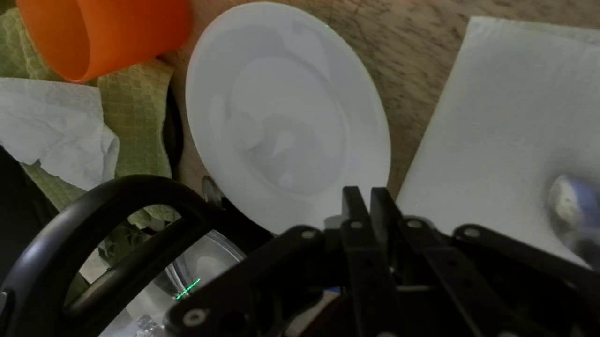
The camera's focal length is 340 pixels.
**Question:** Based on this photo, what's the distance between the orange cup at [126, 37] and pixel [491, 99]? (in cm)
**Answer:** Looks like 21.0 cm.

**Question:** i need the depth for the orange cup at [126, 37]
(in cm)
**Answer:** It's about 21.0 cm away.

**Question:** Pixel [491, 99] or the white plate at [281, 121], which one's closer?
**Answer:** Pretty sure it's pixel [491, 99].

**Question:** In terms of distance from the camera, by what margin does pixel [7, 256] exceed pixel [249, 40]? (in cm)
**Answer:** About 18.4 cm further away.

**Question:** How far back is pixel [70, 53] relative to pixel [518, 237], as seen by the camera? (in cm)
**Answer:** Around 4.1 cm deeper.

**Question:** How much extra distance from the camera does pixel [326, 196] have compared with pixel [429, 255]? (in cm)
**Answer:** Pixel [326, 196] is farther by 14.6 cm.

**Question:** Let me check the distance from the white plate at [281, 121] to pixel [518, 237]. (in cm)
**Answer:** Roughly 16.3 cm in a straight line.

